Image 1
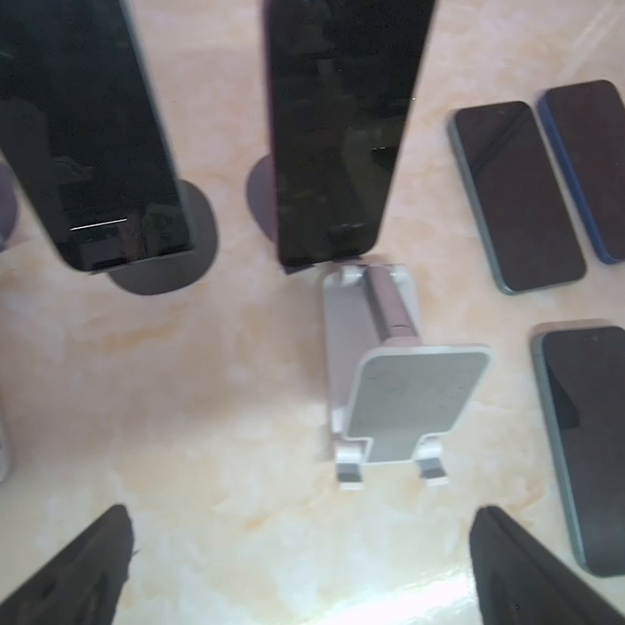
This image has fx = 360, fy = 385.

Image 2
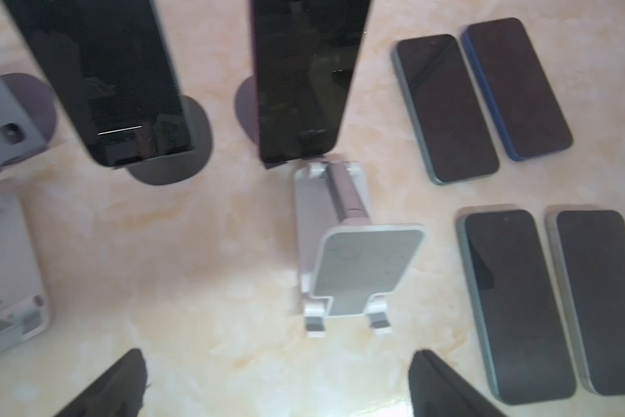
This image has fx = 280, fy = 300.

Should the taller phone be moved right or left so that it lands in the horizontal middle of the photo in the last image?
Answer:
left
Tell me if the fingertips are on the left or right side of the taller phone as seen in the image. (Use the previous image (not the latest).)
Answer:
left
